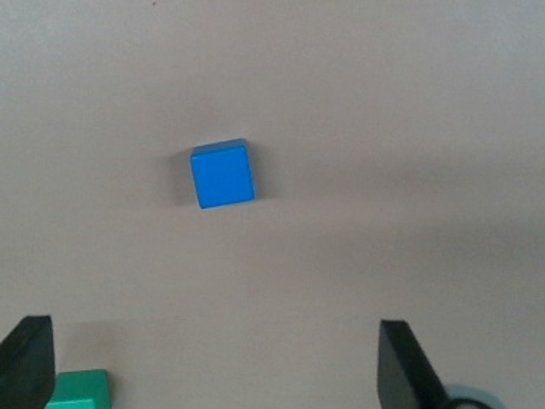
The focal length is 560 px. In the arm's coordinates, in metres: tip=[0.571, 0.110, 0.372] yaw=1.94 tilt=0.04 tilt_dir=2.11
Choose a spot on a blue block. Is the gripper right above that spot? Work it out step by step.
Blue block: pixel (221, 169)
Going straight down, the gripper lands at: (227, 159)
Error right in the image ≈ -0.005 m
Error up in the image ≈ -0.009 m
Image right, in the arm's axes = (cos(yaw), sin(yaw)) = (cos(1.94), sin(1.94)) = (-0.361, 0.933)
Image up, in the arm's axes = (-sin(yaw), cos(yaw)) = (-0.933, -0.361)
Move = error right × image right + error up × image up = -0.005 × (-0.361, 0.933) + (-0.009) × (-0.933, -0.361) = (0.010, -0.001) m
Target = tip + move = (0.571, 0.110) + (0.010, -0.001) = (0.581, 0.109) m
Length of the move = √(0.010² + (-0.001)²) = 0.010 m
Lined up (within 0.02 m)? 0.010 < 0.02, so yes
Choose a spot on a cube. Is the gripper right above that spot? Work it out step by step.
Cube: pixel (77, 408)
Going straight down, the gripper lands at: (227, 159)
Error right in the image ≈ -0.145 m
Error up in the image ≈ -0.236 m
Image right, in the arm's axes = (cos(yaw), sin(yaw)) = (cos(1.94), sin(1.94)) = (-0.361, 0.933)
Image up, in the arm's axes = (-sin(yaw), cos(yaw)) = (-0.933, -0.361)
Move = error right × image right + error up × image up = -0.145 × (-0.361, 0.933) + (-0.236) × (-0.933, -0.361) = (0.273, -0.050) m
Target = tip + move = (0.571, 0.110) + (0.273, -0.050) = (0.844, 0.060) m
Length of the move = √(0.273² + (-0.050)²) = 0.278 m
Lined up (within 0.02 m)? 0.278 ≥ 0.02, so no
